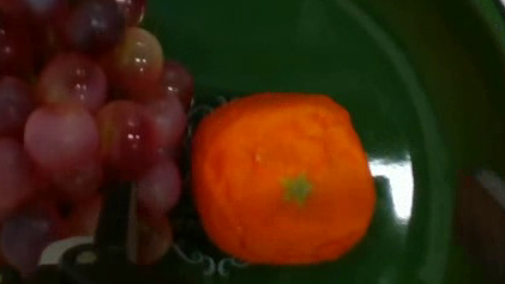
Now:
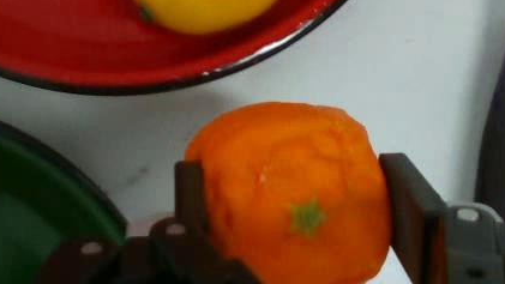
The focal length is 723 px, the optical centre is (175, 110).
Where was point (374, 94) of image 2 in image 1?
out of view
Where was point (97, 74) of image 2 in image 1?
out of view
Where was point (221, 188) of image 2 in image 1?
moved
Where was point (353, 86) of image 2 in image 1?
out of view
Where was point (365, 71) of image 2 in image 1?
out of view
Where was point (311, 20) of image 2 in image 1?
out of view
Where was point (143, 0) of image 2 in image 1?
out of view
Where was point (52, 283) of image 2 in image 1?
on the gripper
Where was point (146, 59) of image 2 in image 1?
out of view
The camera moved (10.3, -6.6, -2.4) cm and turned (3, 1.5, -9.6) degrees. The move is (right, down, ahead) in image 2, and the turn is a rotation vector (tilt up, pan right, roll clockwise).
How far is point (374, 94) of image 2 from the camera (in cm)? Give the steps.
In image 1: out of view, so can't triangulate
Depth: about 29.5 cm
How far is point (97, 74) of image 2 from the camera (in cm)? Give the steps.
In image 1: out of view, so can't triangulate
Depth: about 26.1 cm
